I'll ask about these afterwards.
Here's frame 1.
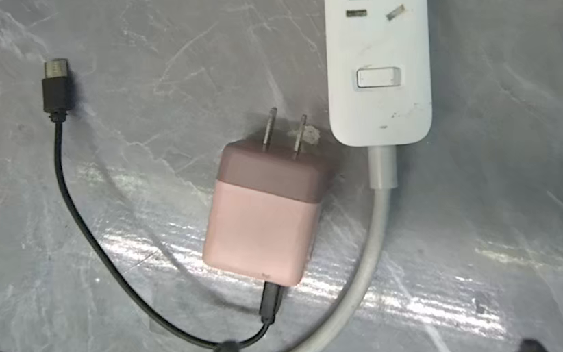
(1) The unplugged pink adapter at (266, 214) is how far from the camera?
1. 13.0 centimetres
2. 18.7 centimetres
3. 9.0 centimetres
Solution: 2
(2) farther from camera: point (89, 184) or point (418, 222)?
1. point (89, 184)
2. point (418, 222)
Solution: 1
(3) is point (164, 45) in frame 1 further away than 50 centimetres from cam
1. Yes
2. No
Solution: 2
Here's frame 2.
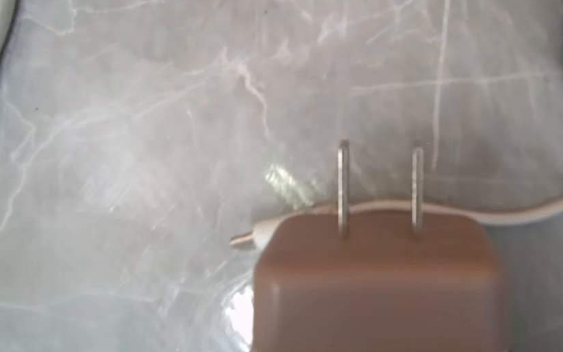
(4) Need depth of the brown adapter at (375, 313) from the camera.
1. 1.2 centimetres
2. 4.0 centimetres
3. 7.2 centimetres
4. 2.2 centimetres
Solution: 3
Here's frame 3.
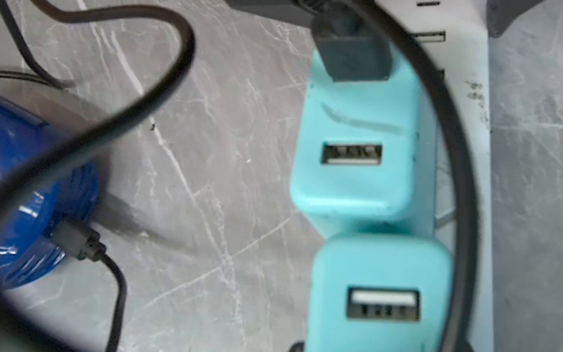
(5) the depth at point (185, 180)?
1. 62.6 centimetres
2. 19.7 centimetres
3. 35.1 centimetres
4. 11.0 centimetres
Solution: 2
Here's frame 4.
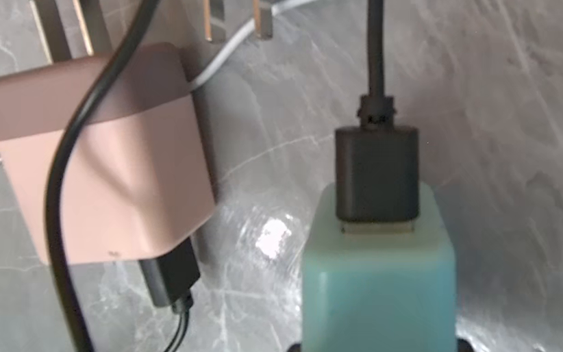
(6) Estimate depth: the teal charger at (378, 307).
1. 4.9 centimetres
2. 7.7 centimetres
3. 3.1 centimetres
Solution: 2
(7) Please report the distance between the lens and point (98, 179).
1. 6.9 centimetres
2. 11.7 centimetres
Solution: 2
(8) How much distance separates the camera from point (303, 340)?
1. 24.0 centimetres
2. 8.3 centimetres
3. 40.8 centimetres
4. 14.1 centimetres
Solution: 2
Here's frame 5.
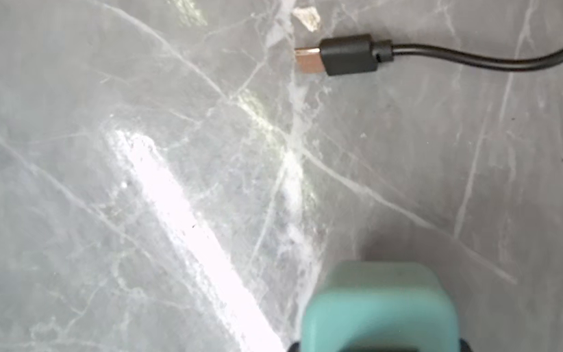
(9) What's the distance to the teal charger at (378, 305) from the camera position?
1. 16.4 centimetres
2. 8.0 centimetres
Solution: 2
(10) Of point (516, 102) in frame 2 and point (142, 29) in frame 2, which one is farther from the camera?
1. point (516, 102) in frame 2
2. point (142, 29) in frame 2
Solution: 2
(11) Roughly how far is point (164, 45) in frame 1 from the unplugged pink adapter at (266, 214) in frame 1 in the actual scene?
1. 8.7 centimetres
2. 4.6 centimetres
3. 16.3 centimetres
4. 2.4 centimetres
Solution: 1
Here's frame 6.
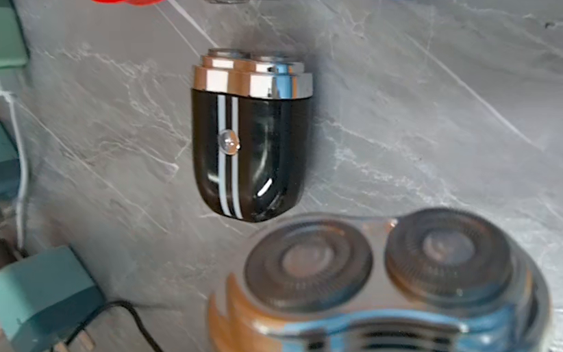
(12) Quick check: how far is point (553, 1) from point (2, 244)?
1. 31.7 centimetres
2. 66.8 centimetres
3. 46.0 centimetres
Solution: 1
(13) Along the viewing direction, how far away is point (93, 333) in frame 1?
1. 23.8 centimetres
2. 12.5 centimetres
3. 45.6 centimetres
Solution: 1
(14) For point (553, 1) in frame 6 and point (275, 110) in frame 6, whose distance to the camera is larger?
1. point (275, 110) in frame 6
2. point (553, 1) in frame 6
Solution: 1
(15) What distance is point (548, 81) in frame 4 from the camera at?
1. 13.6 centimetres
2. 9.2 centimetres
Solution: 2
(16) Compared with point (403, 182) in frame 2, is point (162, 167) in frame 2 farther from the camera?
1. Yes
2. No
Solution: 1
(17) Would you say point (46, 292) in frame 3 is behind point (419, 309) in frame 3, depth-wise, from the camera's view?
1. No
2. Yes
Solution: 2
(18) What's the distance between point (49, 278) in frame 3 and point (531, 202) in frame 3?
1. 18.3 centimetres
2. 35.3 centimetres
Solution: 1
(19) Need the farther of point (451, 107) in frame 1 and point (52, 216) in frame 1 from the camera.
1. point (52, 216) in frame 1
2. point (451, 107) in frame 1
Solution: 1
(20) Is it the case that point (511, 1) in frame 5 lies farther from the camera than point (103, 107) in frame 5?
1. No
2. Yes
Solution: 1
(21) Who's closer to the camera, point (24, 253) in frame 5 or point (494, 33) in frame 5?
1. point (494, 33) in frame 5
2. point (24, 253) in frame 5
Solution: 1
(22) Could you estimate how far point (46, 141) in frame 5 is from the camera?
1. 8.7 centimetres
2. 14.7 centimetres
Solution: 2
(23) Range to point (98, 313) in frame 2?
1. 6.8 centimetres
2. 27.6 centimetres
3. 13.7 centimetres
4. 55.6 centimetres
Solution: 3
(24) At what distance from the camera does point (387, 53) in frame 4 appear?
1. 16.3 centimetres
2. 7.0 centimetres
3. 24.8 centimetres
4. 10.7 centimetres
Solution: 4
